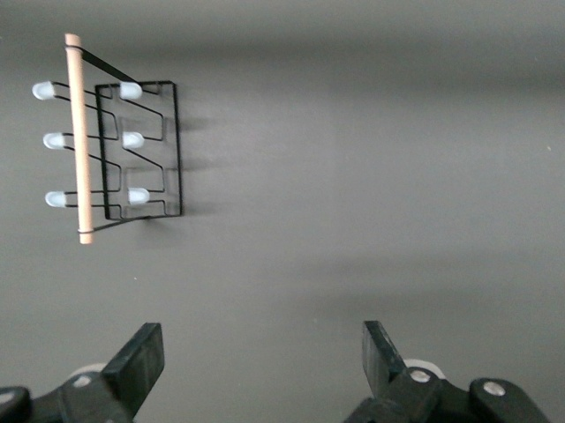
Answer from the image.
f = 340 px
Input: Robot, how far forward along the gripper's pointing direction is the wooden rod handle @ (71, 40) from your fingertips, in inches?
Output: In the gripper's forward direction, the gap from the tips to the wooden rod handle @ (71, 40) measures 10.2 in.
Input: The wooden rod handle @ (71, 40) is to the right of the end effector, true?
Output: No.
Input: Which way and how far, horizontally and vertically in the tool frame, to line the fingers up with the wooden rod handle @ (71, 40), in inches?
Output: The in-plane displacement from the gripper axis to the wooden rod handle @ (71, 40) amounts to 9.6 in to the left and 9.8 in up.
